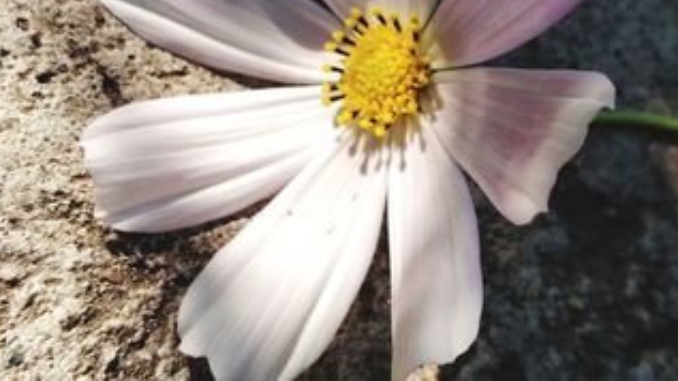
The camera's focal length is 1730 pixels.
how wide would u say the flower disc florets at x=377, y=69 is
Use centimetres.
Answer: approx. 1.4 cm
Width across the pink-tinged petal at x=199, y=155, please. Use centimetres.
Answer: approx. 1.4 cm
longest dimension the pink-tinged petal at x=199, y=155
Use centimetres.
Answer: approx. 2.7 cm
